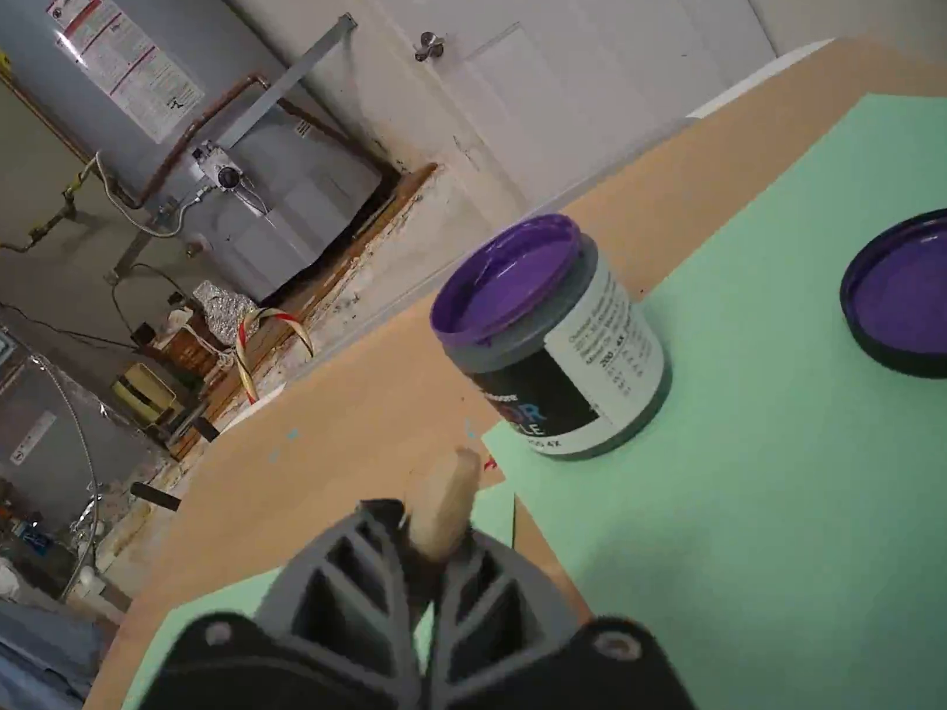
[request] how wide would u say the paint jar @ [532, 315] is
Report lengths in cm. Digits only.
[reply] 7
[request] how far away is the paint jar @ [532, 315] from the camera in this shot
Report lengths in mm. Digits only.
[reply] 194
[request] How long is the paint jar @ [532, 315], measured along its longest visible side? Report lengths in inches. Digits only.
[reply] 4
